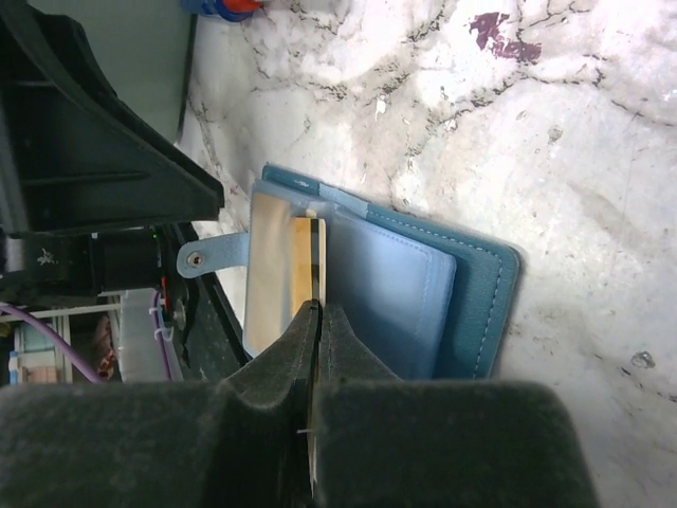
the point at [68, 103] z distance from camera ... 0.177 m
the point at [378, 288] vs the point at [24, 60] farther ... the point at [24, 60]
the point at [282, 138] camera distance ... 0.215 m
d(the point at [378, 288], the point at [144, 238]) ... 0.340 m
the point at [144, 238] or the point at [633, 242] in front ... the point at [633, 242]
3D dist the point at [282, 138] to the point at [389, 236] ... 0.106 m
